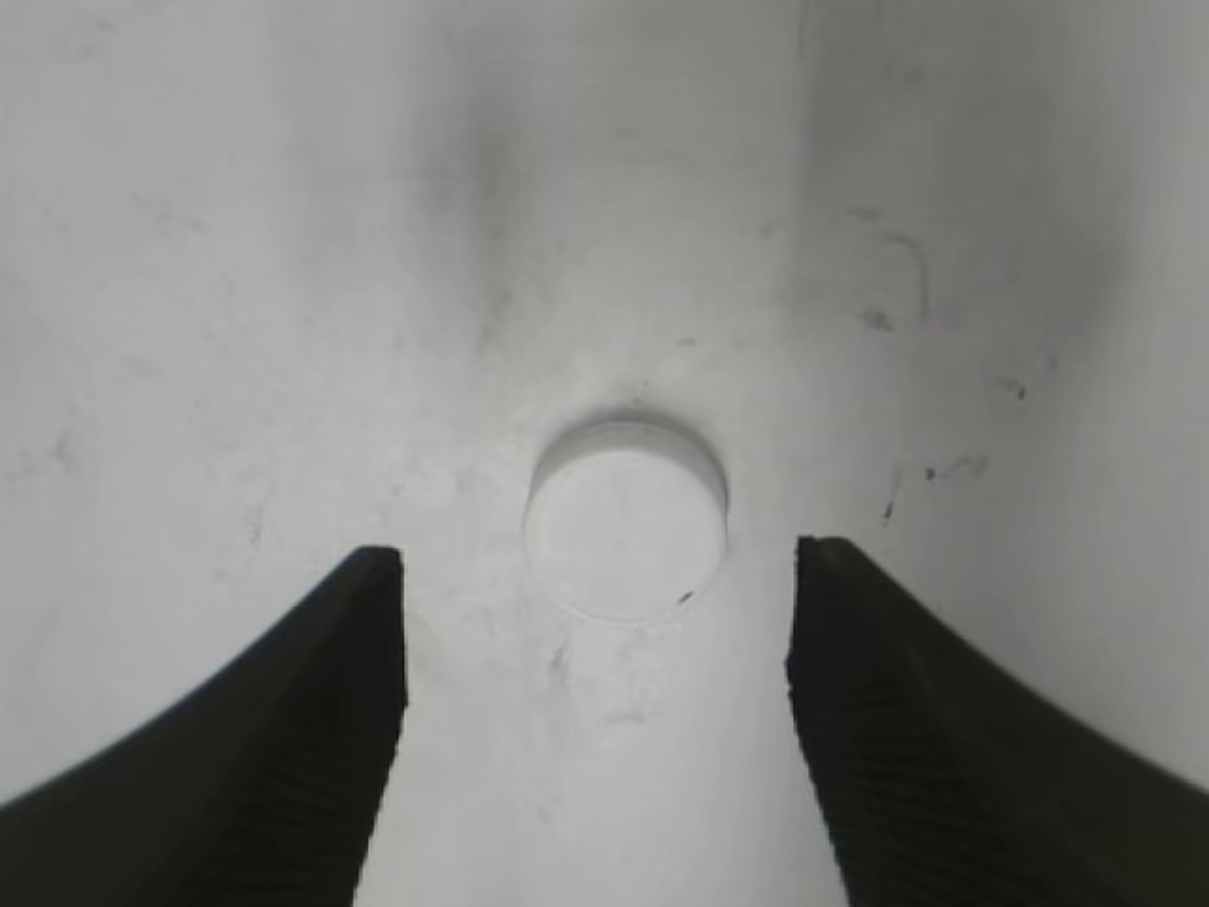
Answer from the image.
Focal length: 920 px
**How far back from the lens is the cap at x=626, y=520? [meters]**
Roughly 0.172 m.

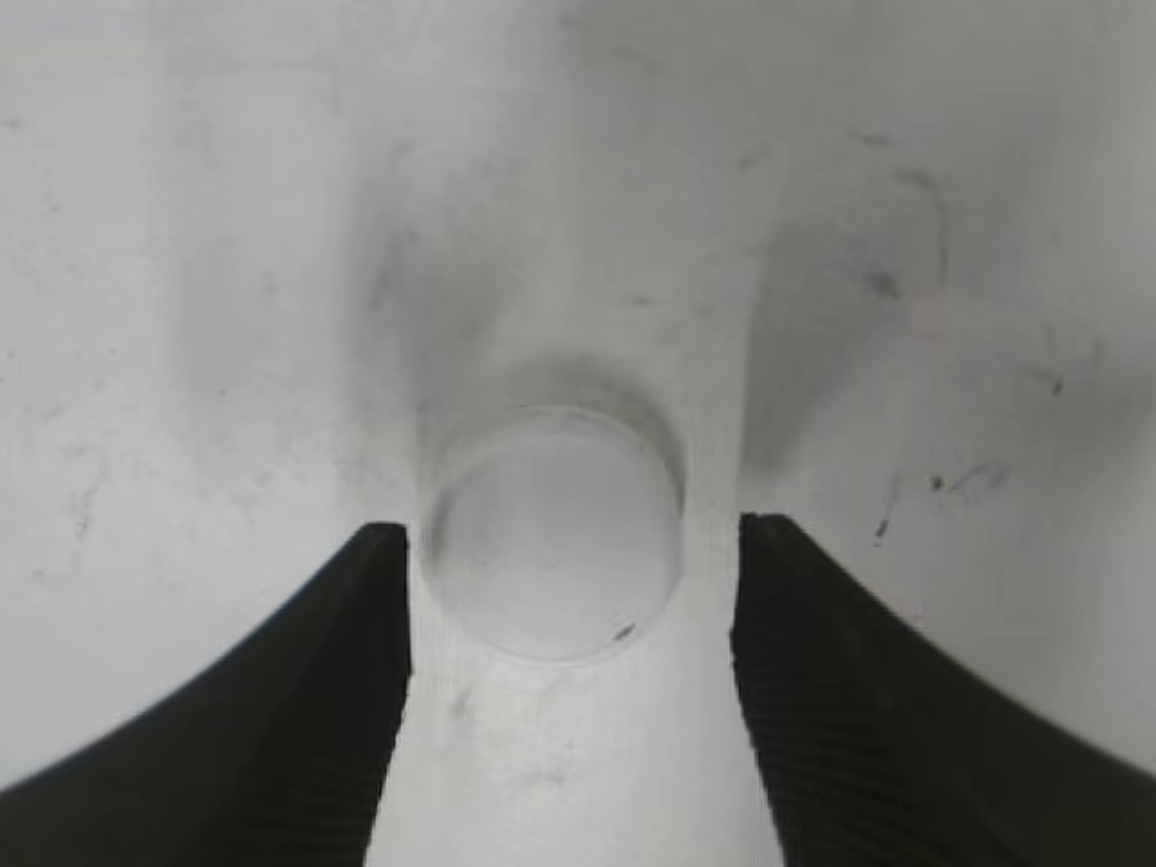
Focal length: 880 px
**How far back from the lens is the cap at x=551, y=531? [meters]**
Roughly 0.128 m.

